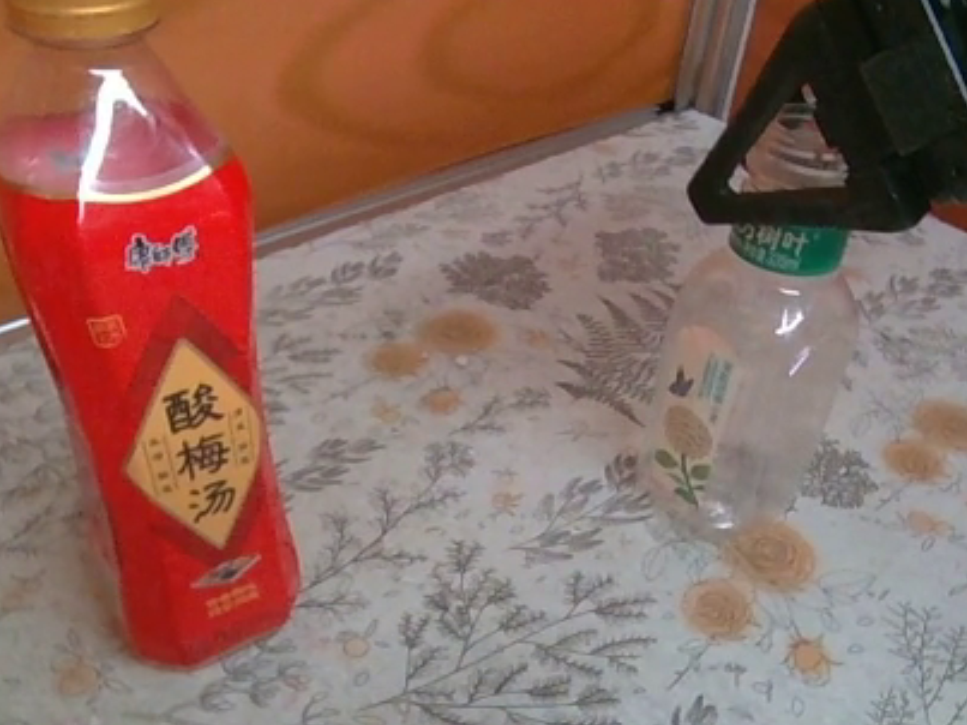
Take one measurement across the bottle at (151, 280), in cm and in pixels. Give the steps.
True span: about 5.4 cm
Edges: (33, 316), (251, 251)
Apparent span = sqrt((251 - 33)^2 + (316 - 251)^2) = 227 px
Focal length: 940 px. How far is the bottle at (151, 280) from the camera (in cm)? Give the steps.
Depth = focal length * true span / apparent span = 940 * 5.4 / 227 = 22.4 cm
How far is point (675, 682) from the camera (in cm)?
33.8
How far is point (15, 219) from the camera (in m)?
0.210
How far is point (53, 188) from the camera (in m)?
0.206
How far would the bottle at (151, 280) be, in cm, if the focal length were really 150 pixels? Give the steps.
Depth = focal length * true span / apparent span = 150 * 5.4 / 227 = 3.6 cm
